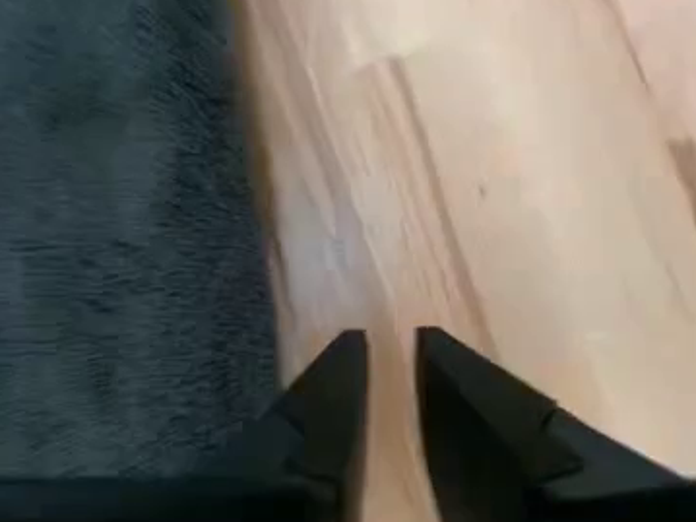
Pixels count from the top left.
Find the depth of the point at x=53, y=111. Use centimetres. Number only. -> 21.3
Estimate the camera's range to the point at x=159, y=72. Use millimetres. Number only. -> 217
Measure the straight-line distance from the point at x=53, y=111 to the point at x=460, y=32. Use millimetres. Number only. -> 143
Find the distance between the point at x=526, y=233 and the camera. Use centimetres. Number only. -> 20.9
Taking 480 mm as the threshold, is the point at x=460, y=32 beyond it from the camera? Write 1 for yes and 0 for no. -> 0
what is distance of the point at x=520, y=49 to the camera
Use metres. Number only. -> 0.213
